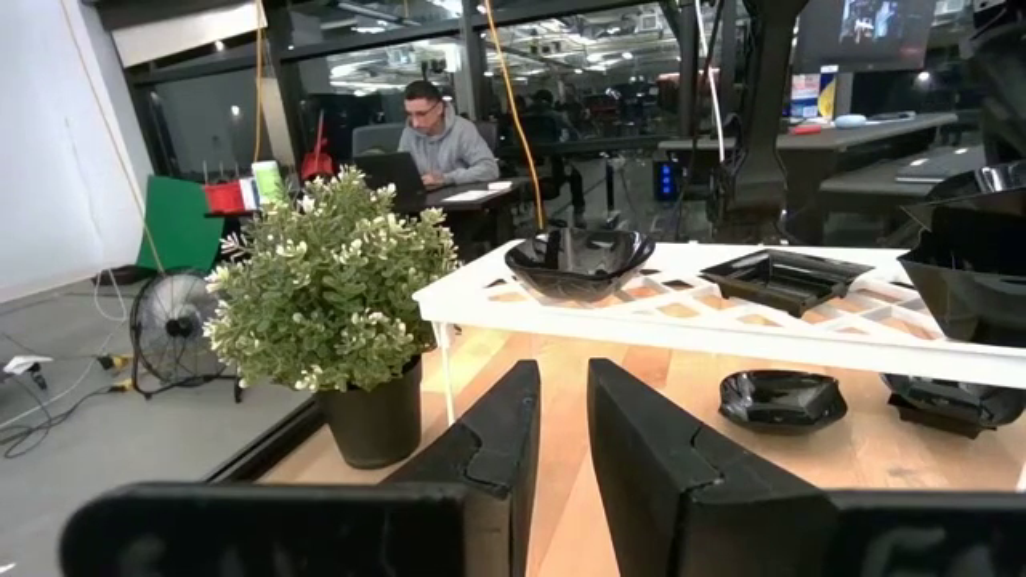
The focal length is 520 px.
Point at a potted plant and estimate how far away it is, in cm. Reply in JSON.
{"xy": [318, 329], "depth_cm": 31.2}
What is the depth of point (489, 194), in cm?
234.7
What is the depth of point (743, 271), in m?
0.281
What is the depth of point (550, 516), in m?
0.329
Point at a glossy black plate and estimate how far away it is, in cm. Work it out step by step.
Location: (778, 401)
Edges: (722, 402), (844, 402)
Size in the image = 844 - 722 = 122 px
Actual size ≈ 8.6 cm
Distance = focal length · actual size / size in the image = 520 · 8.6 / 122 = 36.7 cm
